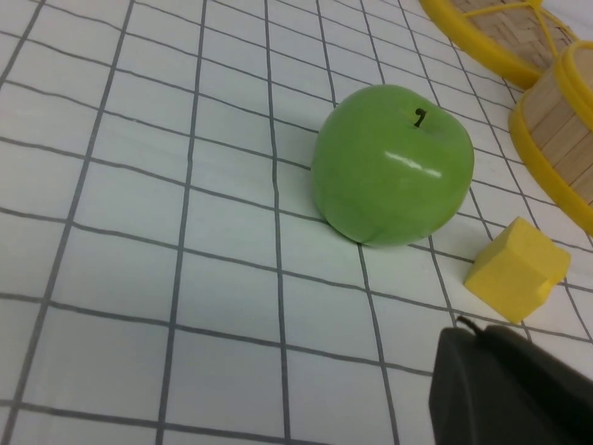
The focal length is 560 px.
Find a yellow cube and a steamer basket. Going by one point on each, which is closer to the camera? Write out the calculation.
Yellow cube: pixel (519, 267), depth ≈ 28.0 cm
Steamer basket: pixel (585, 156), depth ≈ 38.2 cm
Comparison: 28.0 < 38.2
Answer: yellow cube
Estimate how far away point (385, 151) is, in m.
0.249
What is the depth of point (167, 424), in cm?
19.4
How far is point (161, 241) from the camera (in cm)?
24.5
